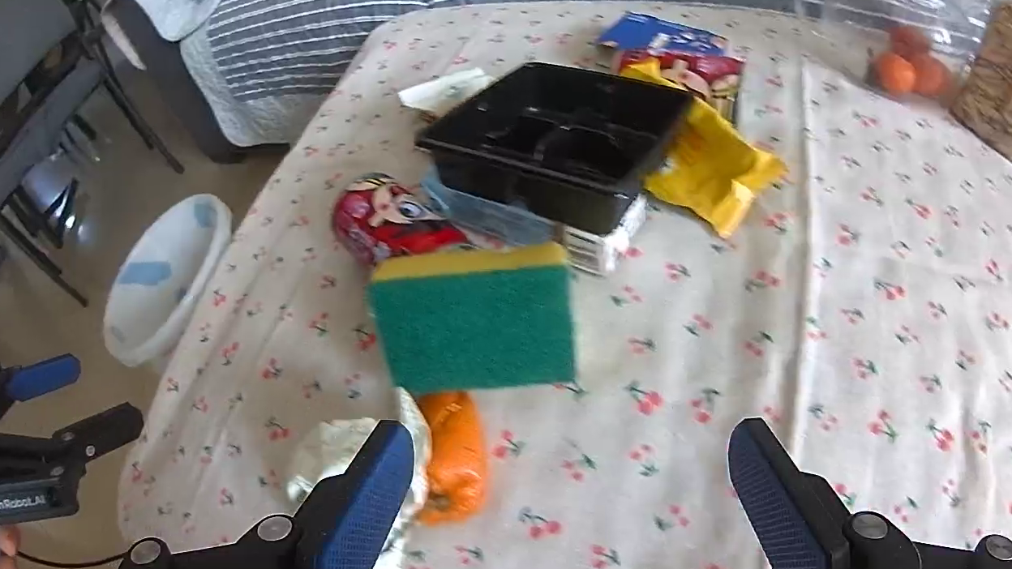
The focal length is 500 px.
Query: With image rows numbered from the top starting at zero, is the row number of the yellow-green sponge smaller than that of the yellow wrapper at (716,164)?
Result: No
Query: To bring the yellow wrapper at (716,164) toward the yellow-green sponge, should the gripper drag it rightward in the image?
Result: No
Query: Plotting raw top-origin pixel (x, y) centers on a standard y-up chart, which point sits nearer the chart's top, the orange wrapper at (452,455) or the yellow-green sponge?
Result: The orange wrapper
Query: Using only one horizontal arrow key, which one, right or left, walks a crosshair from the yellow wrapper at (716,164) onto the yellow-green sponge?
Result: Left
